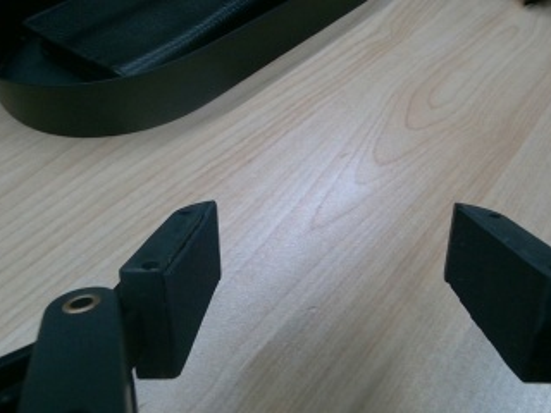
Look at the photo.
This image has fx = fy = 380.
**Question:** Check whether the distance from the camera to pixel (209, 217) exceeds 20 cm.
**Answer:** no

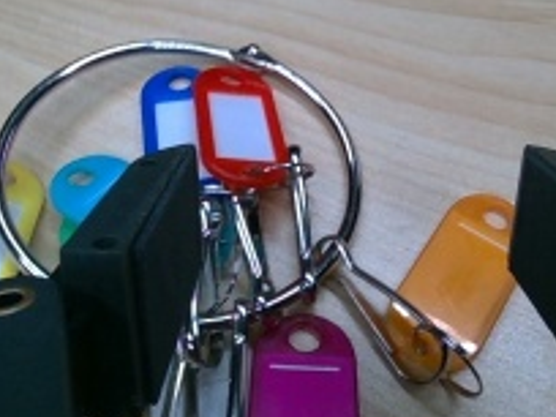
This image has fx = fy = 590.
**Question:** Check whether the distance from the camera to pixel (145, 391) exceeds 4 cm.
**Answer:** yes

